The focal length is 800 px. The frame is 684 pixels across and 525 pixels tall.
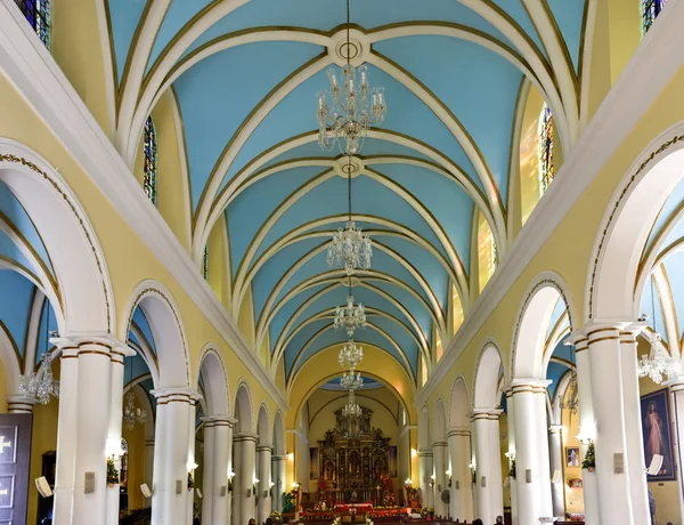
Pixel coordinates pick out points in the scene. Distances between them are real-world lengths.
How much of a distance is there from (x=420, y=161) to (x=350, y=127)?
25.4ft

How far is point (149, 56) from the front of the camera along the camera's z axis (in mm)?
11547

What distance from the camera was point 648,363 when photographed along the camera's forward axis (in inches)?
627

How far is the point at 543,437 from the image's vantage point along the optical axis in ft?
48.8

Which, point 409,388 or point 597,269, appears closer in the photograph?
point 597,269

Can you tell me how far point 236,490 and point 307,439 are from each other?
70.2 feet

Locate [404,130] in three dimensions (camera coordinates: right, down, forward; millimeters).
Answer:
(1314, -2785, 17000)

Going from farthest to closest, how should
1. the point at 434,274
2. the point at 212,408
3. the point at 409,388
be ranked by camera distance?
the point at 409,388 → the point at 434,274 → the point at 212,408

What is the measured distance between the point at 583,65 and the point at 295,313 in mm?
19195

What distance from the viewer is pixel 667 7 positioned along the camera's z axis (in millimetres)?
7805

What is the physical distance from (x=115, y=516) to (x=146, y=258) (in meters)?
3.94

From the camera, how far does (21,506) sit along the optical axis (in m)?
10.3

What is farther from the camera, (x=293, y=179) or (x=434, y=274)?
(x=434, y=274)

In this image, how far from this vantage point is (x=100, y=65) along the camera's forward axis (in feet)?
35.0

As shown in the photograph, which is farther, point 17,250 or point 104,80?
point 17,250

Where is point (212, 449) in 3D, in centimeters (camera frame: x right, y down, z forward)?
(-311, 447, 1930)

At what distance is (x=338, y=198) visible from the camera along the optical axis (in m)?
21.1

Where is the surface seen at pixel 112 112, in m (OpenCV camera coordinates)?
(-3.13, -2.04, 10.95)

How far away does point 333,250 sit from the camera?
14.5 metres

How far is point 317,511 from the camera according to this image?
37.3 m

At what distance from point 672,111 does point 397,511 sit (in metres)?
30.2

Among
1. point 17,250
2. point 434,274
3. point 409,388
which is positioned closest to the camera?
point 17,250

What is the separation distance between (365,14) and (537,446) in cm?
831
